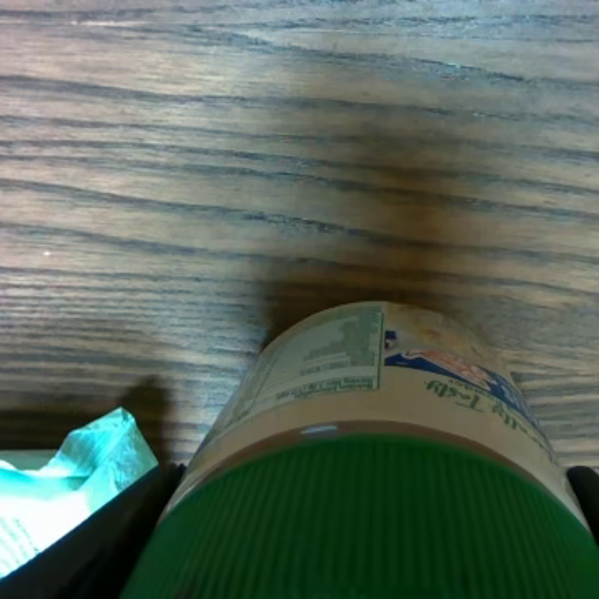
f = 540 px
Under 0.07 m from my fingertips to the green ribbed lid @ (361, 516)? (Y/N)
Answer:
Y
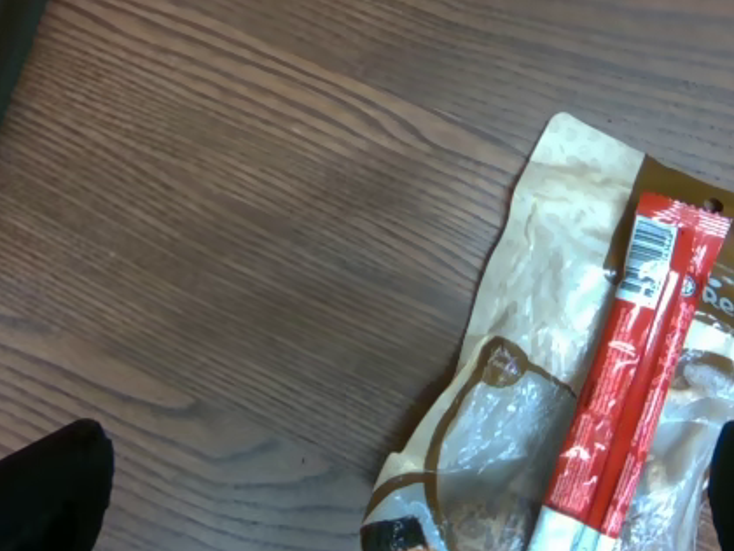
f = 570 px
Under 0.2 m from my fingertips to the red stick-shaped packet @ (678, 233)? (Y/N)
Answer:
Y
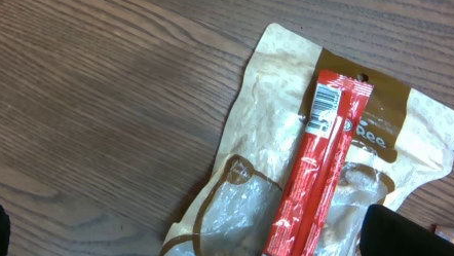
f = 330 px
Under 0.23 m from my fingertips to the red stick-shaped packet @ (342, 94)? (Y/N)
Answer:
Y
